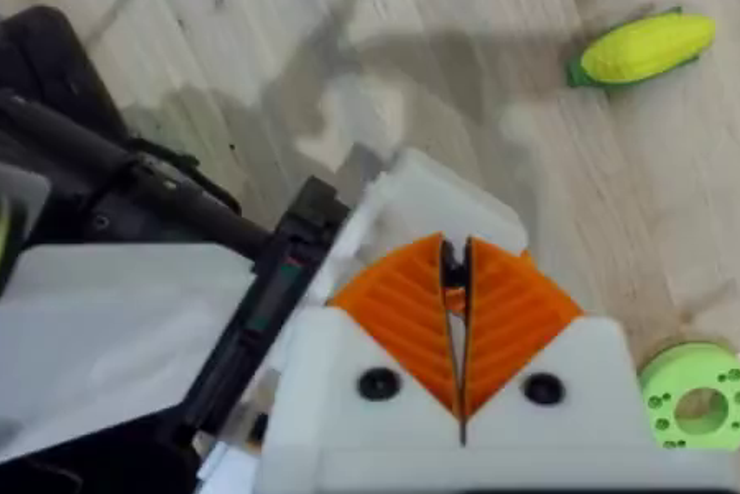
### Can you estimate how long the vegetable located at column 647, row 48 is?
Roughly 9.1 cm

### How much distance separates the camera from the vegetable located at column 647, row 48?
Roughly 35.0 cm

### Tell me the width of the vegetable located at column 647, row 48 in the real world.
Roughly 3.6 cm

